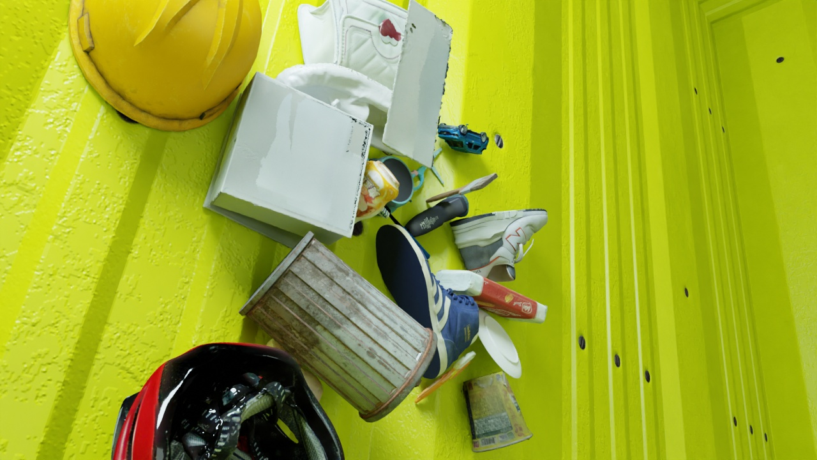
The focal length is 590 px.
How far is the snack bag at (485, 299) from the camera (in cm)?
99.7
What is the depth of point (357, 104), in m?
0.78
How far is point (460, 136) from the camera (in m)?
1.03
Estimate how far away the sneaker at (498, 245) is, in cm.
105.8
